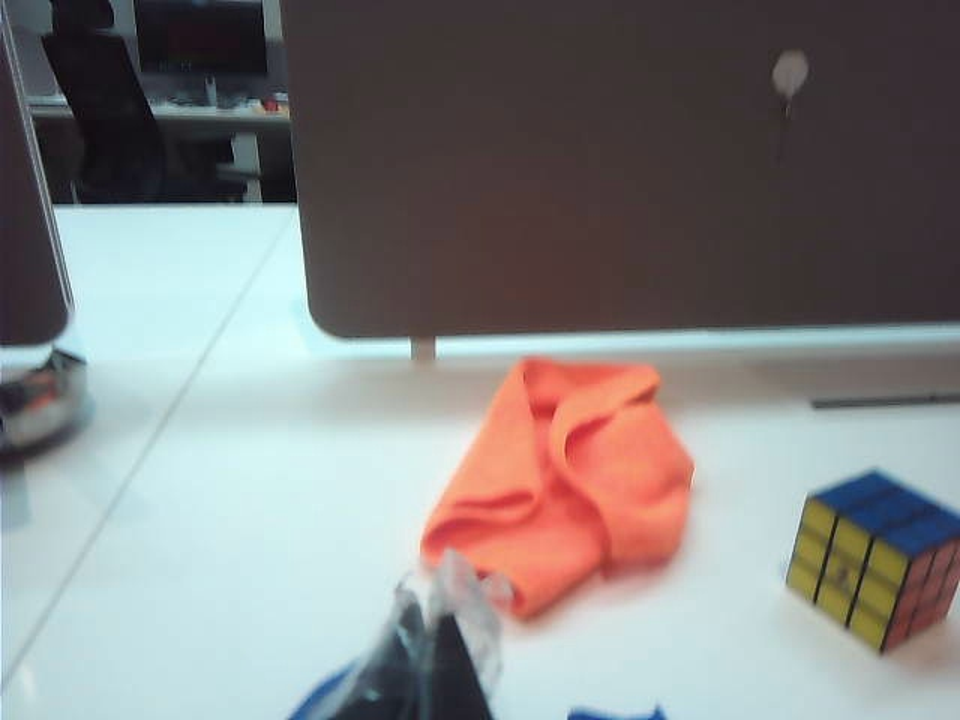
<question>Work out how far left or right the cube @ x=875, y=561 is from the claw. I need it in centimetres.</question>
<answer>19.0 to the right</answer>
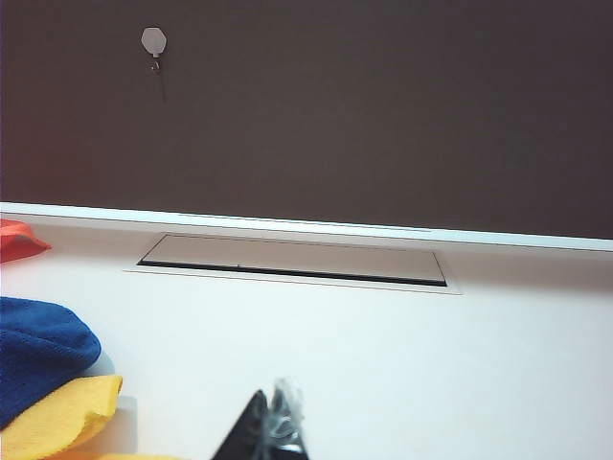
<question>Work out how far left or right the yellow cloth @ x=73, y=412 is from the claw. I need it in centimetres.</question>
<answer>14.1 to the left</answer>
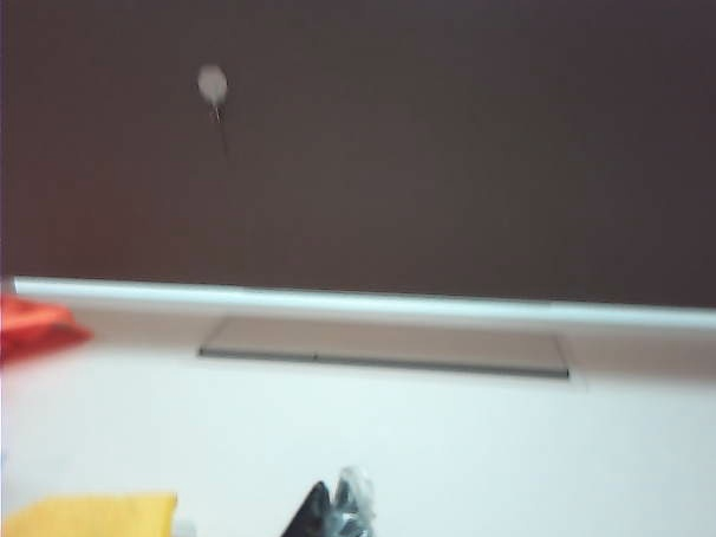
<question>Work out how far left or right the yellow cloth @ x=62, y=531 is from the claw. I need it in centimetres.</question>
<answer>16.9 to the left</answer>
